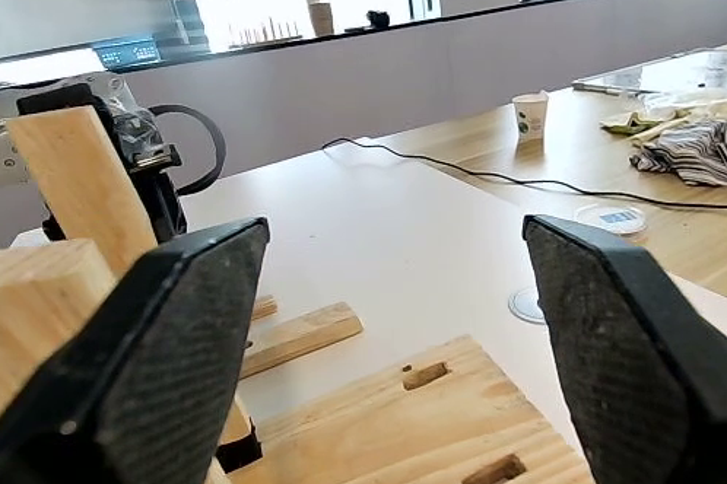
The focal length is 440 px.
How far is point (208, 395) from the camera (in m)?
0.074
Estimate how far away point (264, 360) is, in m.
0.404
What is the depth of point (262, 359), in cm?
40.4
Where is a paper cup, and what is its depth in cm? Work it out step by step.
Pixel: (533, 104)
Opposite edges: (530, 93), (535, 138)
Size in pixels = √((535 - 530)² + (138 - 93)²) = 45 px
Actual size ≈ 9.3 cm
Depth = focal length × actual size / size in pixels = 440 × 9.3 / 45 = 90.9 cm
